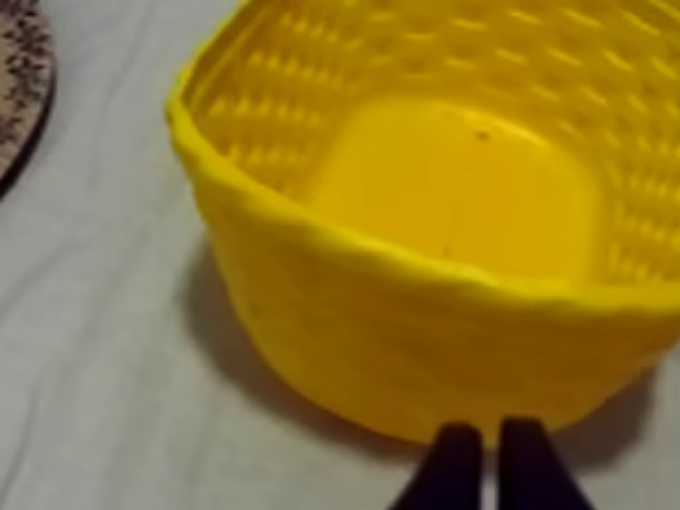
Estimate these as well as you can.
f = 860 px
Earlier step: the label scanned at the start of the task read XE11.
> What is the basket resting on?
A pale cloth surface
> What is the distance between the camera and the spot at pixel [89, 341]? Roughly is fine.
12 in
> distance from camera to the yellow basket at [420, 347]? Roughly is fine.
9 in
> From where the camera stands, is the spot at pixel [583, 363] or the spot at pixel [221, 411] closer?
the spot at pixel [583, 363]
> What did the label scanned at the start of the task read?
XE11
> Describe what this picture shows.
An empty yellow basket with a woven texture sits on a whitish cloth, with the edge of a speckled round item at the left and dark gripper tips at the bottom.
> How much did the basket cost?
Can't tell from the photo
